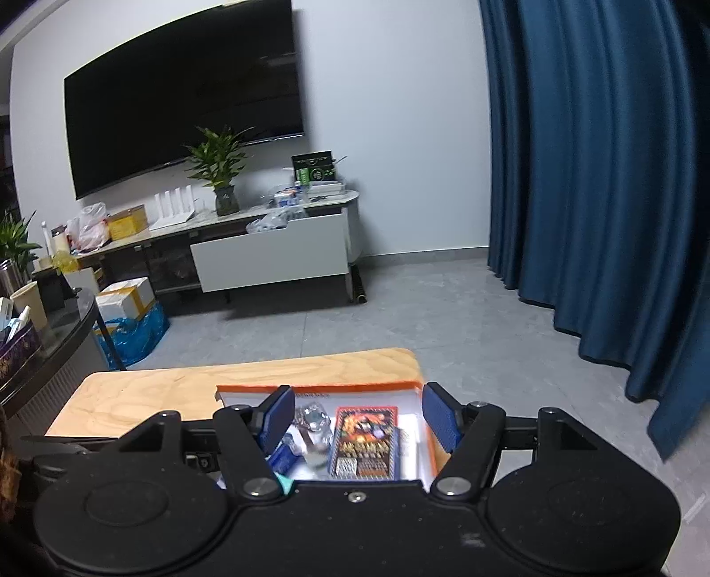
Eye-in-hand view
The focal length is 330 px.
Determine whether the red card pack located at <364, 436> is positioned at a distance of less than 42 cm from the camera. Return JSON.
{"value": true}

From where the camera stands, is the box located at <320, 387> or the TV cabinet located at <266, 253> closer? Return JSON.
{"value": "box"}

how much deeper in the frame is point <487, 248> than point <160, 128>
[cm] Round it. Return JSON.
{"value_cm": 47}

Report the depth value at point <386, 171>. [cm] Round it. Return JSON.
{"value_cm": 149}

